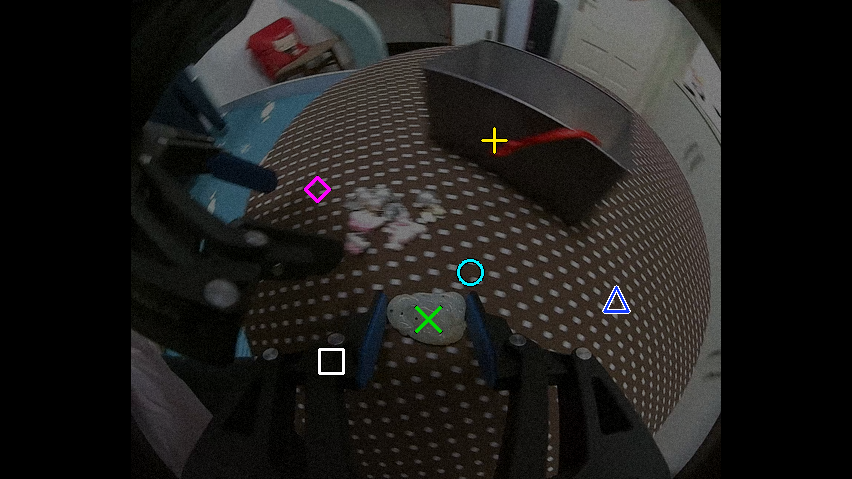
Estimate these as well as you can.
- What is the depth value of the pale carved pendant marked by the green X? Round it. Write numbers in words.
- Eleven centimetres.
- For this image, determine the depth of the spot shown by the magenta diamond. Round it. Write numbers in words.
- Fifteen centimetres.
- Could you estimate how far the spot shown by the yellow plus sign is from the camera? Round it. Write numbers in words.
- Thirteen centimetres.
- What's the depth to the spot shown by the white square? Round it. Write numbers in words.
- Six centimetres.
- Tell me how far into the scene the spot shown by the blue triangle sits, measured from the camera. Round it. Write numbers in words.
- Eleven centimetres.
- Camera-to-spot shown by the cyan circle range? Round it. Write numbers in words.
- Twelve centimetres.
